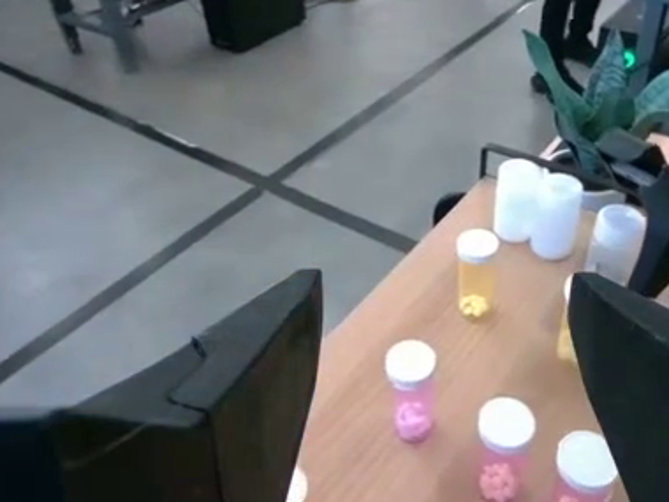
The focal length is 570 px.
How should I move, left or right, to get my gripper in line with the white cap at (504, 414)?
Going by the photo, right.
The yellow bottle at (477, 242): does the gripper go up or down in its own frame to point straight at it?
Go down.
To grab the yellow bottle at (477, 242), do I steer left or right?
Right, judging by the image.
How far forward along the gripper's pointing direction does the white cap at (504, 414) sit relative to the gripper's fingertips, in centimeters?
The white cap at (504, 414) is 12.4 centimeters ahead.
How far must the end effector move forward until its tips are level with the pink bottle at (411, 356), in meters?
Looks like 0.157 meters.
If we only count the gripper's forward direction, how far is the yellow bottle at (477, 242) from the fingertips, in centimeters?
Estimated 24.3 centimeters.
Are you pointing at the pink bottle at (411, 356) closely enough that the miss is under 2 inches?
no
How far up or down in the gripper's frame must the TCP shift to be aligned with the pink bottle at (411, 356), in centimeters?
Go 12.4 centimeters down.
